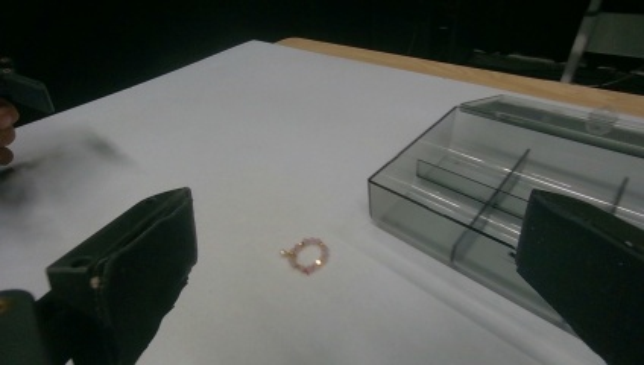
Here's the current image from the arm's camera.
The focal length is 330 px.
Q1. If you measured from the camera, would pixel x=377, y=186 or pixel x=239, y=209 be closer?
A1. pixel x=377, y=186

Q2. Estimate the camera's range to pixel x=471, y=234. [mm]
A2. 173

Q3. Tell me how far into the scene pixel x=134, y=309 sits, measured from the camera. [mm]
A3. 61

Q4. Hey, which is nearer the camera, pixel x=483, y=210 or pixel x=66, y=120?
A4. pixel x=483, y=210

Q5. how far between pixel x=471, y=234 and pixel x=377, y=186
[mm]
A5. 60

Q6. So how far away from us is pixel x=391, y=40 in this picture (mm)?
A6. 1588

